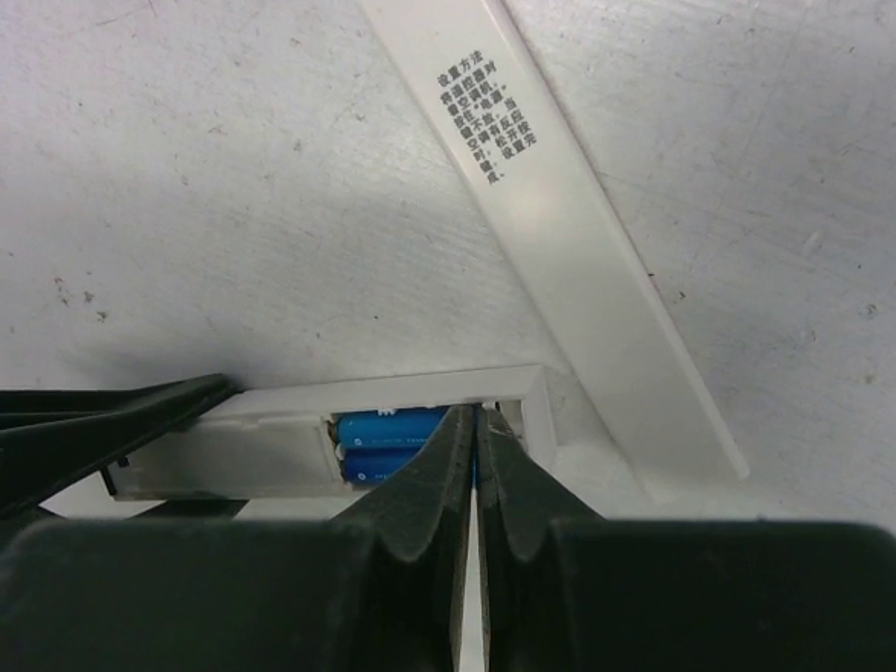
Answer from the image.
**Question:** How much left-right adjustment before the fingers are lined up with the long white cover strip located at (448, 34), in cm? Number only. Use signs: + is left.
**Answer:** 0.5

**Question:** Along the tool's pointing axis, how far past the tip is the long white cover strip, in cm? Number only.
**Answer:** 5.6

